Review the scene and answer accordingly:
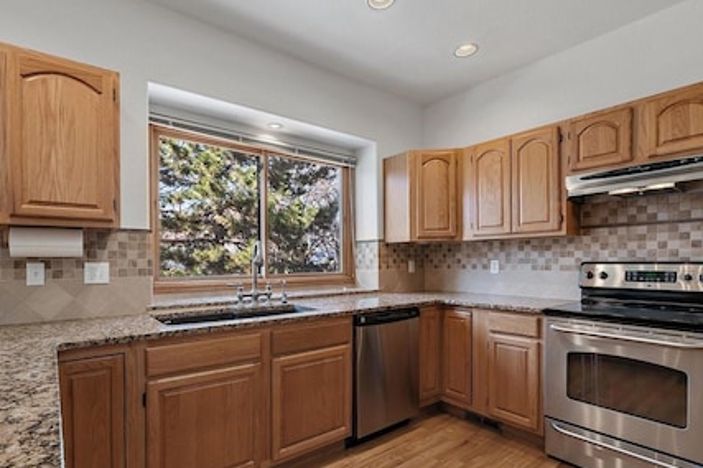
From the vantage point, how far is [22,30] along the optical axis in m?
1.98

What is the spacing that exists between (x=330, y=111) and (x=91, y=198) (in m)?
1.92

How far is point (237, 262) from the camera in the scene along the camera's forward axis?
3.02 meters

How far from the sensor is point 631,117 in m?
2.56

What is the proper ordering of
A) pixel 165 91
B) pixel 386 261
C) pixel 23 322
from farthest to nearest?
pixel 386 261 → pixel 165 91 → pixel 23 322

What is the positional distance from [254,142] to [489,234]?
189 centimetres

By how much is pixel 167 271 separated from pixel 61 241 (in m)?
0.86

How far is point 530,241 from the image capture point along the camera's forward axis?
10.7 feet

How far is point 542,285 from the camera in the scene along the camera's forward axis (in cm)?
318

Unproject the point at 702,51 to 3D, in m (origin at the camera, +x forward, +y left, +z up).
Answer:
(2.58, -1.99, 1.02)

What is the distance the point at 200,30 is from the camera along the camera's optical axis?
2.59 m

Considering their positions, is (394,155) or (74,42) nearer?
(74,42)

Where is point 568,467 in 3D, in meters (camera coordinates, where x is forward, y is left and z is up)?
(2.32, -1.24, -1.35)

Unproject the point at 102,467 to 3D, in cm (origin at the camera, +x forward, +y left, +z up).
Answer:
(157, 104, -97)

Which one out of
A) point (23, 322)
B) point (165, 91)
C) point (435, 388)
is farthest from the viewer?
point (435, 388)

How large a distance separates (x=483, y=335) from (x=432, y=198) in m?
1.16

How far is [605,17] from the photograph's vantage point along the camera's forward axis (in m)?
2.77

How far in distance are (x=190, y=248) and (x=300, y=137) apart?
128 cm

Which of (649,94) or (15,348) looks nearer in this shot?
(15,348)

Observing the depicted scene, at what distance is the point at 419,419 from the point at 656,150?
224 centimetres

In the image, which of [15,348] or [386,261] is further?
[386,261]

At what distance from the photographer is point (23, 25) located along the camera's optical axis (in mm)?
1989

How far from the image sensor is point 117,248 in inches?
86.3
